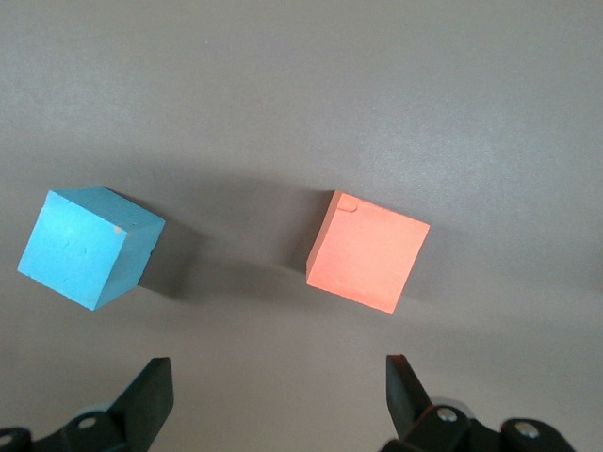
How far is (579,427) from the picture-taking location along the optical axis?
11.72 inches

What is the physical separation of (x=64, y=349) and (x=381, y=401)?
0.900 ft

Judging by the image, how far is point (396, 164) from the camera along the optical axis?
27.6 centimetres

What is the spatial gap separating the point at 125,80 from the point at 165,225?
11.5 centimetres

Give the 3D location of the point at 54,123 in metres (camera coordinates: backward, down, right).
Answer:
(-0.285, -0.082, -0.197)

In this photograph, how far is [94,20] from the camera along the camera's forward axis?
273mm

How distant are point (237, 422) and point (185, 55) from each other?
0.303m

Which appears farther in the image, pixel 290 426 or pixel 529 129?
pixel 290 426

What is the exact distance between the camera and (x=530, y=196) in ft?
0.900

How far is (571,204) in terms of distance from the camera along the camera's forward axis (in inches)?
10.78

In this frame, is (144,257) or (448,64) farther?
(144,257)

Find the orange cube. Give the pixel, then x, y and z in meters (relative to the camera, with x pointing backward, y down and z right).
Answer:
(368,253), at (-0.227, 0.016, 0.041)

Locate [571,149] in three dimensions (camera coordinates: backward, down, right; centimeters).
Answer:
(-26.8, -5.8, 19.9)

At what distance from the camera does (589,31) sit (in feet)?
0.842

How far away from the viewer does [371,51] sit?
26.6 centimetres

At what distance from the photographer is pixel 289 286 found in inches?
11.56

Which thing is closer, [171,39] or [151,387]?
[151,387]

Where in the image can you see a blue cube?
(89, 246)

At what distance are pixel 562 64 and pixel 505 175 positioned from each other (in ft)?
0.284
